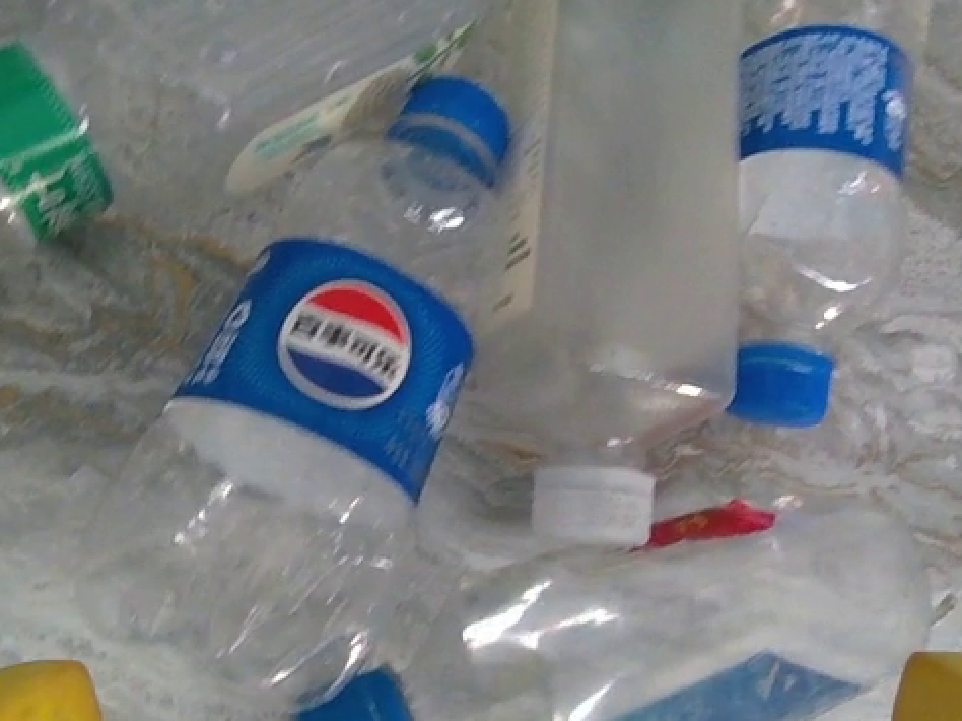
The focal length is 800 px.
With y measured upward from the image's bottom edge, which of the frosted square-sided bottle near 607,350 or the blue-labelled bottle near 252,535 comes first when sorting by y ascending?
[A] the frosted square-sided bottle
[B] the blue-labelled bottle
B
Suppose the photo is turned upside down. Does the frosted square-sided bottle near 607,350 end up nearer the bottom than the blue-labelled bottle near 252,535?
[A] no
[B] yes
B
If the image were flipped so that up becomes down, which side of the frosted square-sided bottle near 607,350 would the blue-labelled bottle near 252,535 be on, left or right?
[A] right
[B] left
B
